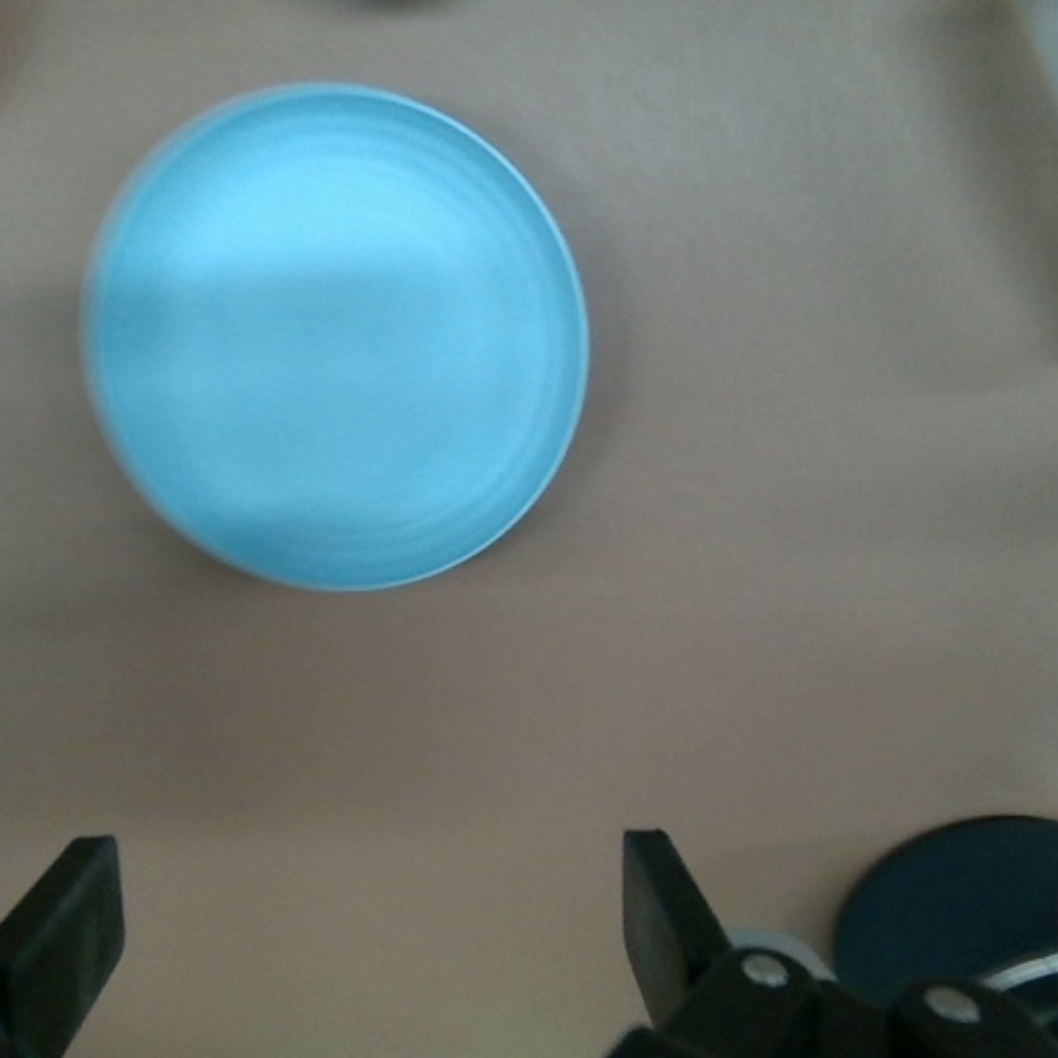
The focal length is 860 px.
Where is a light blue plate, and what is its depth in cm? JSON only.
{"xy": [340, 314], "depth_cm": 35.4}
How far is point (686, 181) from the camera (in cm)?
33.2
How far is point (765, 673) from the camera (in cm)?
40.5
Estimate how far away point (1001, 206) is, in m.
0.33
